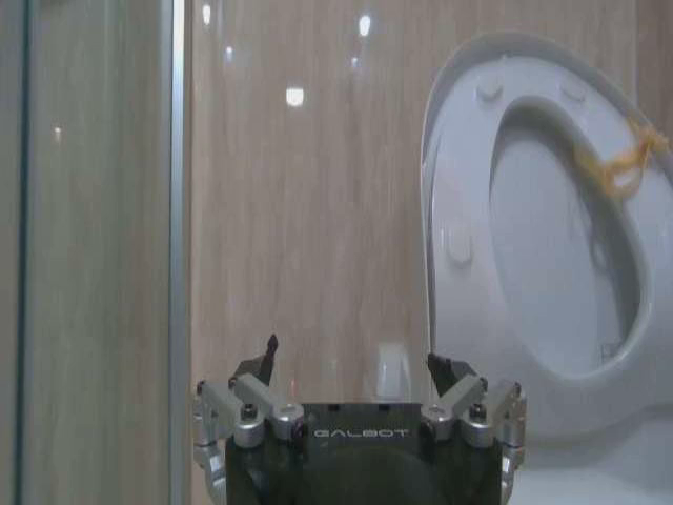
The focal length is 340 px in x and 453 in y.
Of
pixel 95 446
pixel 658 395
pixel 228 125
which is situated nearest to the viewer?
pixel 658 395

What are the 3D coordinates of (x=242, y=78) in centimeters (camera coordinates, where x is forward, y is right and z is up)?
(70.7, -19.9, 27.7)

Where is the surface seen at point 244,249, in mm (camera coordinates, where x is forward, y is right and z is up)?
(667, -183, 9)

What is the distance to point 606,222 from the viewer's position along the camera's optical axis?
19.10 inches

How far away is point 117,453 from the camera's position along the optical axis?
524 mm

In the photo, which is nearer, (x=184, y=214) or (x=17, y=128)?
(x=17, y=128)

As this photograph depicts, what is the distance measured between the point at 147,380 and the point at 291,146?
41.9 cm

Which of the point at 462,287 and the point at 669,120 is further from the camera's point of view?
the point at 669,120

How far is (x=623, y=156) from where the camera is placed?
0.48 m

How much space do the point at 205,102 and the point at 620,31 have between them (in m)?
0.99

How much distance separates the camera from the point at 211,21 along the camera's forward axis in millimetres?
712

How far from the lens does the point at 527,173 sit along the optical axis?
1.695ft

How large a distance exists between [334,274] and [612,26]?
830 millimetres

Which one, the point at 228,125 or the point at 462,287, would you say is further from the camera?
the point at 228,125

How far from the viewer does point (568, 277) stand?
19.32 inches

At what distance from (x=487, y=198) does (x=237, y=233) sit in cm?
45.4

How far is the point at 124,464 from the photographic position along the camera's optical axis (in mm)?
528

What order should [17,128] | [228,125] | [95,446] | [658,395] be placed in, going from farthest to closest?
[228,125] > [95,446] > [658,395] > [17,128]

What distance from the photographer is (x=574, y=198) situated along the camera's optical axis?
512 millimetres

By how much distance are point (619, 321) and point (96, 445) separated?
2.570 feet

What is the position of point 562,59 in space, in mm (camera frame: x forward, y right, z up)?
(549, 368, 241)

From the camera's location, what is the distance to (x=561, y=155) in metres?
0.52

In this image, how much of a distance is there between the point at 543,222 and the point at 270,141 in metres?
0.51
